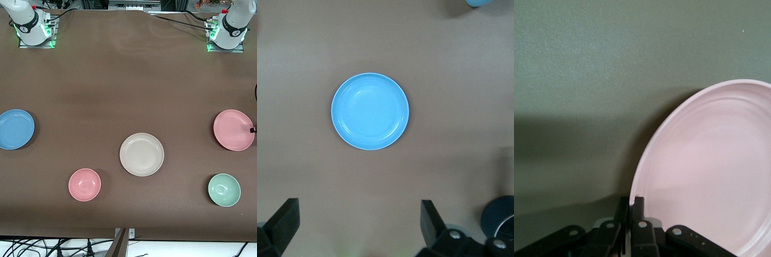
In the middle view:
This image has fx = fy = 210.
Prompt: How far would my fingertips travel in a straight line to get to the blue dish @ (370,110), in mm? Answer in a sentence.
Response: The distance separating the blue dish @ (370,110) from the fingertips is 399mm.

